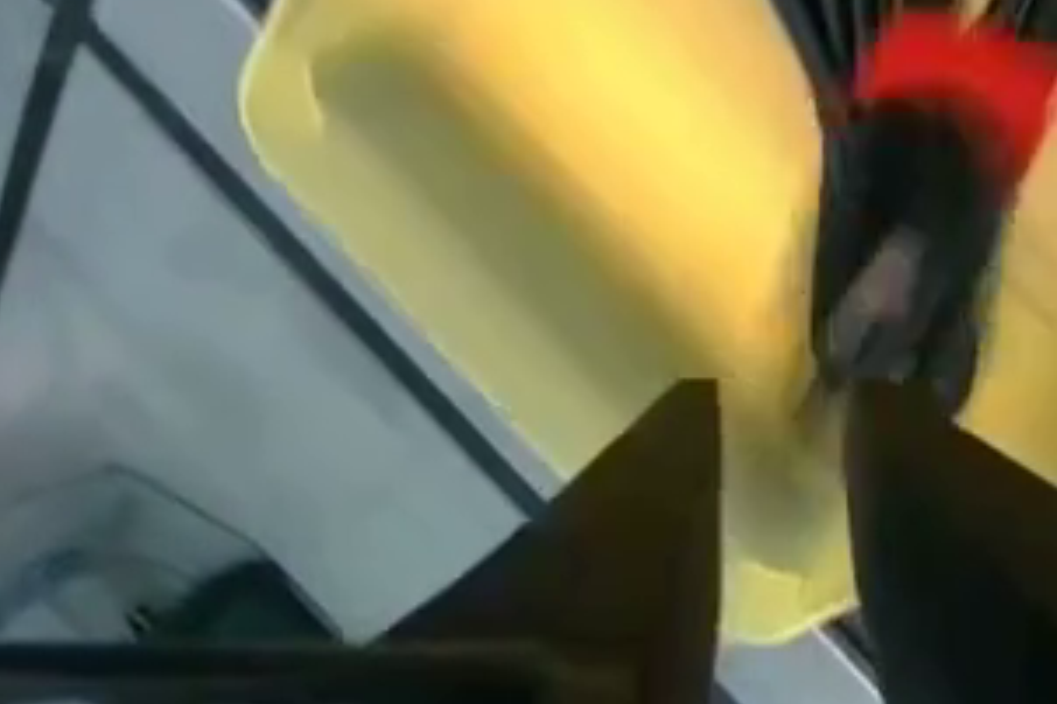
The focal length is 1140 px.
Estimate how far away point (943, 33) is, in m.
0.217
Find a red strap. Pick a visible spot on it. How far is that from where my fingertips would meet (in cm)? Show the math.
Where the fingertips would meet: pixel (791, 433), depth ≈ 11.0 cm
Red strap: pixel (946, 61), depth ≈ 21.7 cm
Ahead = object depth - fingertip depth = 21.7 - 11.0 = 10.7 cm
Right of the fingertips ≈ 4.0 cm
Down from the fingertips ≈ -5.2 cm
Total distance = √(ahead² + right² + down²) = √(10.7² + 4.0² + (-5.2)²) = 12.6 cm
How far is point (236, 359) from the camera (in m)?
2.214
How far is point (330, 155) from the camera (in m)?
0.285
